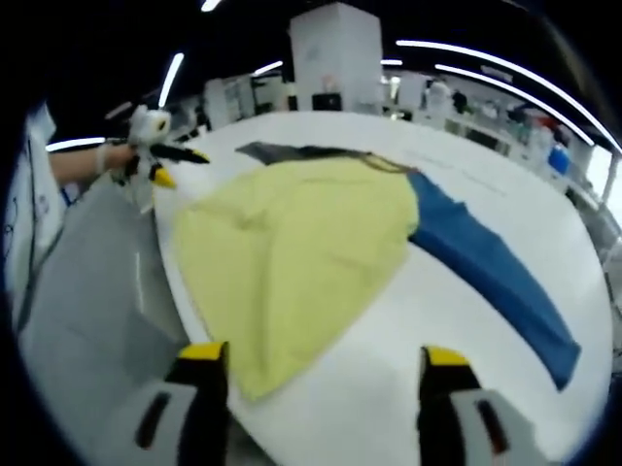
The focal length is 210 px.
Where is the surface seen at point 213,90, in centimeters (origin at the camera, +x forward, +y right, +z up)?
(364.4, -288.0, 430.3)

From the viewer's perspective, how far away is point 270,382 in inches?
4.94

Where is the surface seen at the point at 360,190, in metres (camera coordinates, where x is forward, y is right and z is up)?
(0.310, 0.063, 0.094)

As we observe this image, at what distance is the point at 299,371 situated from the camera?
5.27 inches

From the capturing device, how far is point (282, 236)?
0.242 m

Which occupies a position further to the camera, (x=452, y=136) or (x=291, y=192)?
(x=452, y=136)

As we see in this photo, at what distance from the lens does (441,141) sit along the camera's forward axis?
0.610m

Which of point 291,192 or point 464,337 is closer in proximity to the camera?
point 464,337

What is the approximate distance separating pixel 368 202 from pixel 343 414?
26.1 centimetres

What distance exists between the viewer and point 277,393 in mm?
121

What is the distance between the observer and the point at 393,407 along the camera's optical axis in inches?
4.20

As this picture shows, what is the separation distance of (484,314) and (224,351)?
0.727 ft

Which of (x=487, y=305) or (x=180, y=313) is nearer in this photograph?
(x=487, y=305)

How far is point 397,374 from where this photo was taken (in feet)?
0.410

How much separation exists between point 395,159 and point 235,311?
0.450m

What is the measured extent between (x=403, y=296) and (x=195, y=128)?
5.752 metres

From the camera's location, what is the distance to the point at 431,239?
220 mm

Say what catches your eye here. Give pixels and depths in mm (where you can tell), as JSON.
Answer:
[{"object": "blue sleeve", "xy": [495, 272], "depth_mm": 173}, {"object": "white pillar", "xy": [335, 54]}, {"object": "grey sleeve", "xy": [282, 150], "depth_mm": 504}]
